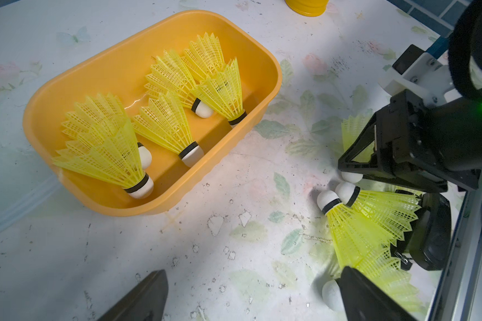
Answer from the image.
Suppose you drive the end effector forward by 2 inches. Would you still come up short of the yellow-orange storage box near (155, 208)? yep
How far left or right of the fingertips is the yellow-orange storage box, in inches? Roughly is fine. Use signs: + is right. -3
